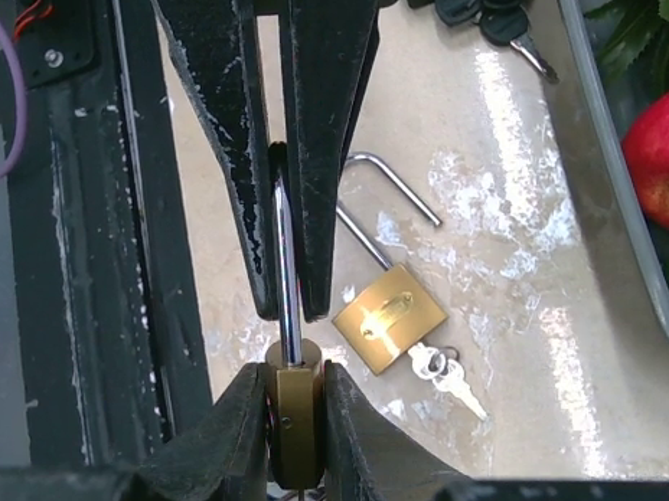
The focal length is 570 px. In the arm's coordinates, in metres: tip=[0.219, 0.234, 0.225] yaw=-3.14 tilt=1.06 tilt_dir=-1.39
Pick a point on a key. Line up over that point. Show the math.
Key: pixel (503, 29)
Going straight down, the gripper lands at: (402, 386)
Gap right in the image ≈ 0.070 m
Gap up in the image ≈ 0.219 m
Image right, in the arm's axes = (cos(yaw), sin(yaw)) = (cos(-3.14), sin(-3.14)) = (-1.000, -0.002)
Image up, in the arm's axes = (-sin(yaw), cos(yaw)) = (0.002, -1.000)
Move = gap right × image right + gap up × image up = 0.070 × (-1.000, -0.002) + 0.219 × (0.002, -1.000) = (-0.070, -0.219) m
Goal = tip + move = (0.219, 0.234) + (-0.070, -0.219) = (0.149, 0.015) m
Distance to move = √((-0.070)² + (-0.219)²) = 0.230 m
Lined up before moving (within 0.02 m)? 0.230 ≥ 0.02, so no
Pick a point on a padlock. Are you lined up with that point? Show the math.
Padlock: pixel (395, 311)
Going straight down, the gripper lands at: (402, 386)
Gap right in the image ≈ -0.001 m
Gap up in the image ≈ 0.044 m
Image right, in the arm's axes = (cos(yaw), sin(yaw)) = (cos(-3.14), sin(-3.14)) = (-1.000, -0.002)
Image up, in the arm's axes = (-sin(yaw), cos(yaw)) = (0.002, -1.000)
Move = gap right × image right + gap up × image up = -0.001 × (-1.000, -0.002) + 0.044 × (0.002, -1.000) = (0.001, -0.044) m
Goal = tip + move = (0.219, 0.234) + (0.001, -0.044) = (0.220, 0.190) m
Distance to move = √(0.001² + (-0.044)²) = 0.044 m
Lined up (within 0.02 m)? 0.044 ≥ 0.02, so no
